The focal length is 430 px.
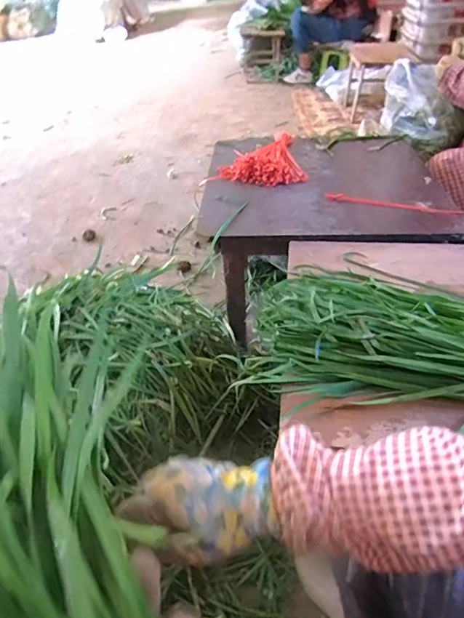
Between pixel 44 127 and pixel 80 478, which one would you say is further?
pixel 44 127

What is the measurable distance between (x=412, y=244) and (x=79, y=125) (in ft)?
6.929

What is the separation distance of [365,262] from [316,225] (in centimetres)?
14.7

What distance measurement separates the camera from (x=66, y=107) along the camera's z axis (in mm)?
2460

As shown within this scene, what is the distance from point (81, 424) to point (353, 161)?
101.7 centimetres

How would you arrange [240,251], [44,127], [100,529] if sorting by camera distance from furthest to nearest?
[44,127] → [240,251] → [100,529]

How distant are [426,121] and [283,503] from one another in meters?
1.205

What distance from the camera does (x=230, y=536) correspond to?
0.325 metres

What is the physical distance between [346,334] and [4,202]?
1.703m

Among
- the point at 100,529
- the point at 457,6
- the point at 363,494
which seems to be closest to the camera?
the point at 100,529

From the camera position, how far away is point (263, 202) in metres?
0.970

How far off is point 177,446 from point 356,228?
55.5cm

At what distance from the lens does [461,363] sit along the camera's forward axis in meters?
0.544

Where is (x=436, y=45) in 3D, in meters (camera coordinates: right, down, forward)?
(0.980, -1.262, 2.058)

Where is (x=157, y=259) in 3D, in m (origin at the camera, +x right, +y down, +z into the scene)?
(-0.260, -0.171, 1.498)

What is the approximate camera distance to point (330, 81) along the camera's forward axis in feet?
8.404

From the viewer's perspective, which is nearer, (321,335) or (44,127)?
(321,335)

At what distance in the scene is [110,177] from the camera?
6.371 ft

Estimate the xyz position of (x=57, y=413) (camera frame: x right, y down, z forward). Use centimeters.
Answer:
(-11.8, 7.1, 29.2)

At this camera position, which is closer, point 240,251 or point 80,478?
point 80,478

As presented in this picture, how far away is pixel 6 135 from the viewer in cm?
223.3

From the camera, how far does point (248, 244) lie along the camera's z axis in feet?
2.974

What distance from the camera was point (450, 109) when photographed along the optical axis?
3.768 ft
